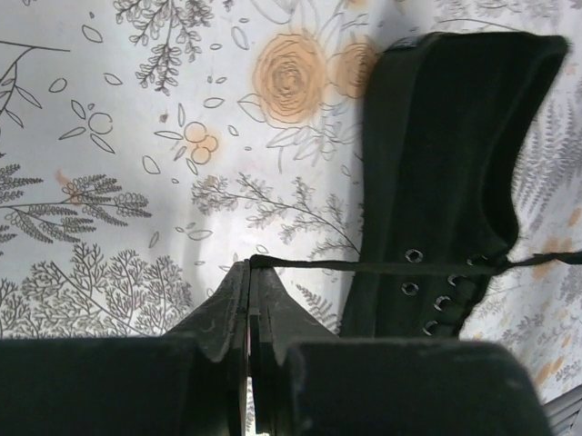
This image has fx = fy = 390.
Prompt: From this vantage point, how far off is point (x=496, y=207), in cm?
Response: Roughly 20.4cm from the viewpoint.

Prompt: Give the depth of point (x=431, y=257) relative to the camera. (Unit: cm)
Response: About 21.6cm.

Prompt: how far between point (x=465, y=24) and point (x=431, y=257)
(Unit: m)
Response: It's about 0.137m.

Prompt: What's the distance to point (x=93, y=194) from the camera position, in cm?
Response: Roughly 14.2cm.

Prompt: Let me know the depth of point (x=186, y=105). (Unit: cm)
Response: The camera is 15.3cm from point (x=186, y=105).

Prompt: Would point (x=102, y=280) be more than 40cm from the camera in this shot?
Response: No

